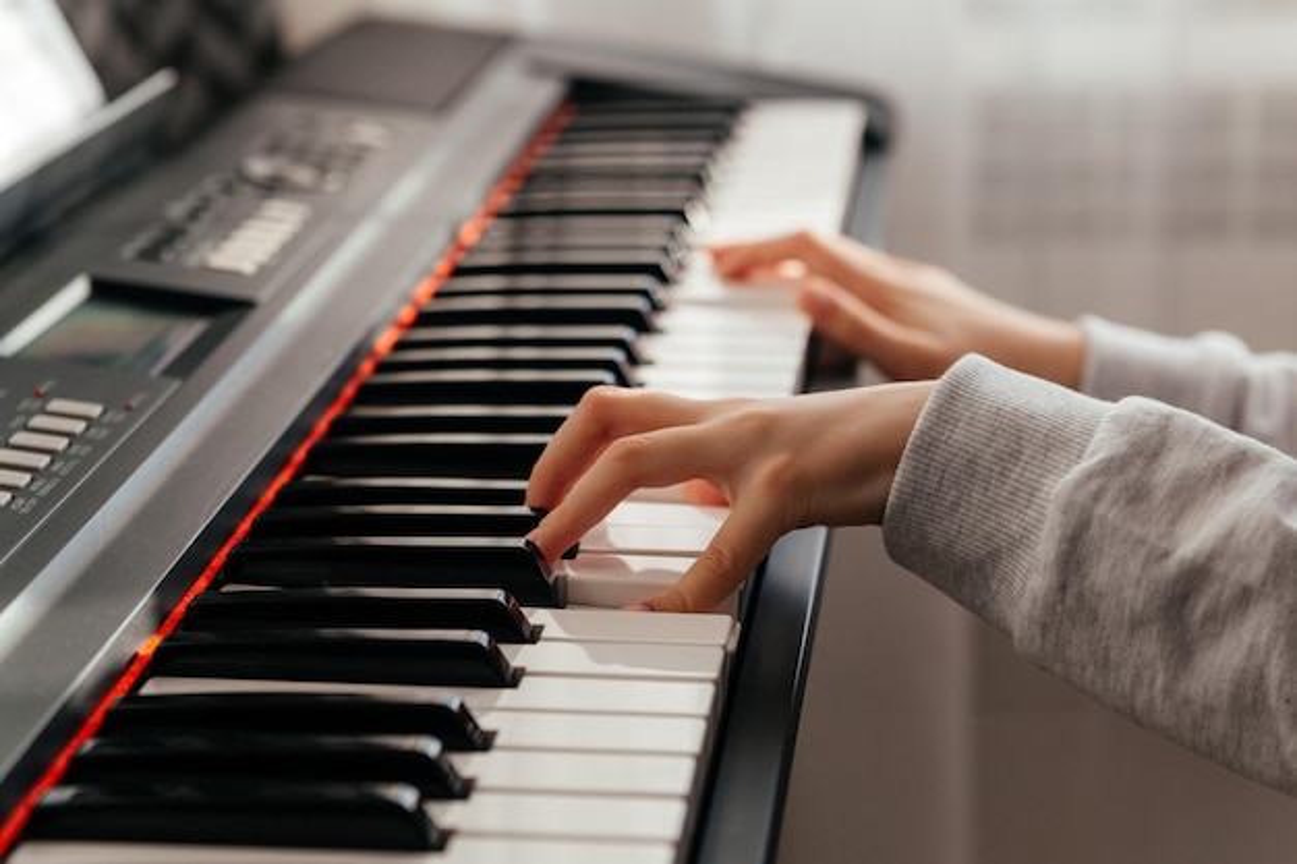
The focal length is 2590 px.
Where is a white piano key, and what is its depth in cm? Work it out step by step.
Location: (502, 697)
Edge pixels: (146, 684), (713, 701)
Size in the image = √((713 - 146)² + (701 - 684)²) = 567 px
Real size ≈ 13.5 cm
Depth = focal length · real size / size in the image = 2590 · 13.5 / 567 = 61.7 cm
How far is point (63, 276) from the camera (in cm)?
80.8
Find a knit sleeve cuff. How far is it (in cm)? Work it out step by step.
Location: (985, 483)
Edge pixels: (947, 593), (1022, 376)
Size in the image = √((1022 - 947)² + (593 - 376)²) = 230 px
Real size ≈ 6.0 cm
Depth = focal length · real size / size in the image = 2590 · 6.0 / 230 = 67.6 cm
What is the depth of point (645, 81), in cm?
104.3
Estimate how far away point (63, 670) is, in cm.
61.0
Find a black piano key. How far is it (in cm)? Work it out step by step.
Location: (241, 815)
Edge pixels: (34, 811), (444, 836)
Size in the image = √((444 - 34)² + (836 - 811)²) = 411 px
Real size ≈ 9.1 cm
Depth = focal length · real size / size in the image = 2590 · 9.1 / 411 = 57.3 cm
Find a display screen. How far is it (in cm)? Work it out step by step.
Location: (117, 336)
Edge pixels: (17, 353), (206, 326)
Size in the image = √((206 - 17)² + (353 - 326)²) = 191 px
Real size ≈ 5.7 cm
Depth = focal length · real size / size in the image = 2590 · 5.7 / 191 = 77.3 cm
